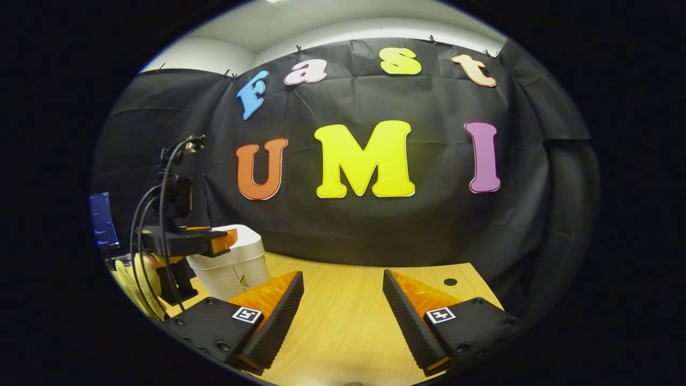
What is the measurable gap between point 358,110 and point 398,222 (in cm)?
52.6

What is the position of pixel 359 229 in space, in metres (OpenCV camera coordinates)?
(0.053, 0.141, 0.653)

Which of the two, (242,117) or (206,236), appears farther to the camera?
(242,117)

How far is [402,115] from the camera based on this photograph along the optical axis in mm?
566

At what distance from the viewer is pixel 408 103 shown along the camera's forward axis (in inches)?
21.87

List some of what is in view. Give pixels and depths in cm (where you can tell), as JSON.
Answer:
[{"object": "wooden desk", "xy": [343, 321], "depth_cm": 36.8}, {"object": "lit screen", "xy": [102, 220]}]

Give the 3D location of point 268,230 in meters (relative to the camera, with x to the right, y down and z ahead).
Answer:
(-0.372, 0.178, 0.751)

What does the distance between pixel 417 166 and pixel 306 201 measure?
45.9 centimetres

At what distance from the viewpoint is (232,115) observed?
81.9 cm

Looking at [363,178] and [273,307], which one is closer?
[273,307]

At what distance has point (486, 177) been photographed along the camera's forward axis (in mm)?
483

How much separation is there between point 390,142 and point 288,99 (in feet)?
1.93

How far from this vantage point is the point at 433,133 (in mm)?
536

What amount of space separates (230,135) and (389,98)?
93.0 cm

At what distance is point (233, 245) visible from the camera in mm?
313

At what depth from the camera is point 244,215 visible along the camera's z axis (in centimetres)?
79.2

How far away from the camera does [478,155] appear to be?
0.48 metres

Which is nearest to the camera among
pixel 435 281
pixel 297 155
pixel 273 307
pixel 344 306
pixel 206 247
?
pixel 273 307
